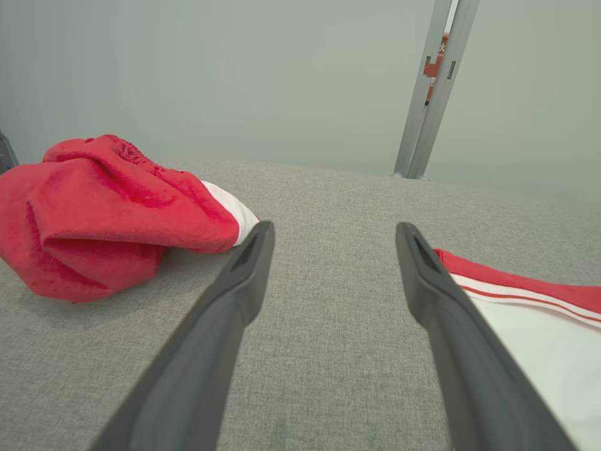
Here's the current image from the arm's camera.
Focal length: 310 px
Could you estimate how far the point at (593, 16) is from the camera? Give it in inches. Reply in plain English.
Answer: The camera depth at the point at (593, 16) is 19.6 in.
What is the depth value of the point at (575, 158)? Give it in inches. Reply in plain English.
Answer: The camera depth at the point at (575, 158) is 25.9 in.
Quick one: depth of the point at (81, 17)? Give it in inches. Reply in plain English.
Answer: The point at (81, 17) sits 24.1 in from the camera.
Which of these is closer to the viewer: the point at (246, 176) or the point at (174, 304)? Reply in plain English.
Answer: In the comparison between the point at (246, 176) and the point at (174, 304), the closer to the camera is the point at (174, 304).
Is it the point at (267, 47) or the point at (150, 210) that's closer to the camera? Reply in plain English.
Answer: Of the point at (267, 47) and the point at (150, 210), nearest the camera position is the point at (150, 210).
